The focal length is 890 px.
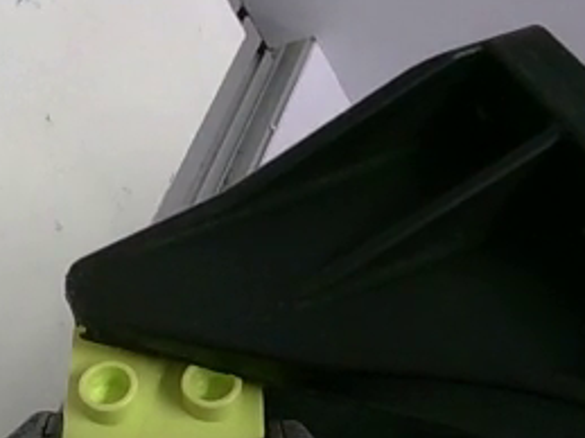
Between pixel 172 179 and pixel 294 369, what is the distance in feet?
1.238

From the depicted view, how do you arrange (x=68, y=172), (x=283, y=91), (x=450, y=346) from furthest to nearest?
1. (x=283, y=91)
2. (x=68, y=172)
3. (x=450, y=346)

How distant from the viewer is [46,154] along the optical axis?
1.358ft

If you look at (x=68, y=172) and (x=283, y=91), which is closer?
(x=68, y=172)

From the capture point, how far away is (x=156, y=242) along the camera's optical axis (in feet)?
0.470

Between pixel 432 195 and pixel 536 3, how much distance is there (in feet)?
1.584

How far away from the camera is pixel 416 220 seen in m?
0.137

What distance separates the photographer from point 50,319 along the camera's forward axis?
40.1cm

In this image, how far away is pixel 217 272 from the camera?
5.45 inches

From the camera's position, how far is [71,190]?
16.72 inches

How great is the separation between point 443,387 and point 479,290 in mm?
17

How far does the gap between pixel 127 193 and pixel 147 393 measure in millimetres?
337

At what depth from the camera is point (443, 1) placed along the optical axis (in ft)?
2.002

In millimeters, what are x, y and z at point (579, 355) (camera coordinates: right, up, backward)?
(39, -19, -124)

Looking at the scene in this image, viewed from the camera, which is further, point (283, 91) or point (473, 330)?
point (283, 91)

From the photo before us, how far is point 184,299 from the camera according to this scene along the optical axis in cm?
13.5

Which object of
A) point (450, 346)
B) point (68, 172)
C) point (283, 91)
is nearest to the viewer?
point (450, 346)

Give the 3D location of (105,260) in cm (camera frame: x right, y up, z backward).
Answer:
(-3.0, -0.7, -14.1)

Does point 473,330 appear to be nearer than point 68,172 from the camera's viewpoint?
Yes

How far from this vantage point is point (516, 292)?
0.131m

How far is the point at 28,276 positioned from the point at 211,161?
0.176 meters

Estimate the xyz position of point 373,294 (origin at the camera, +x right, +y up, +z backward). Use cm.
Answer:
(1.2, -1.1, -13.4)

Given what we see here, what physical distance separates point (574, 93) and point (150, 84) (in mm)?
378
